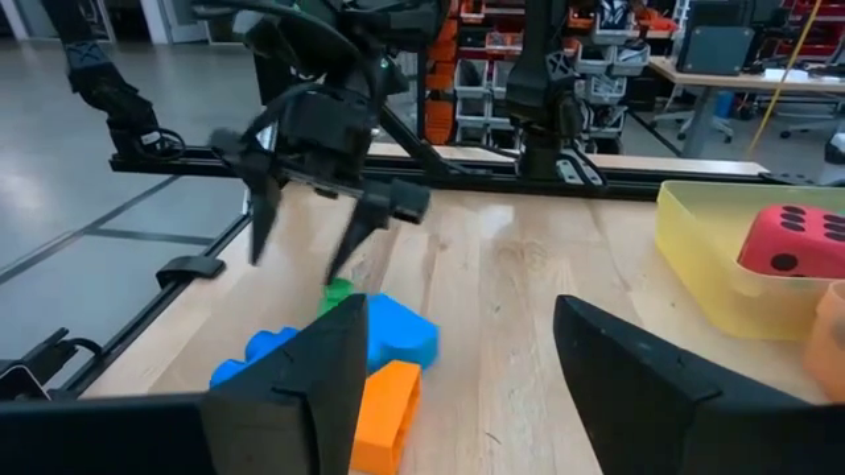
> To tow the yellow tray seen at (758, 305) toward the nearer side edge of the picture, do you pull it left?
no
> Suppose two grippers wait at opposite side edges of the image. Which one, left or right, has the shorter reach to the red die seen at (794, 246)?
right
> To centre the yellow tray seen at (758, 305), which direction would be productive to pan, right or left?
right
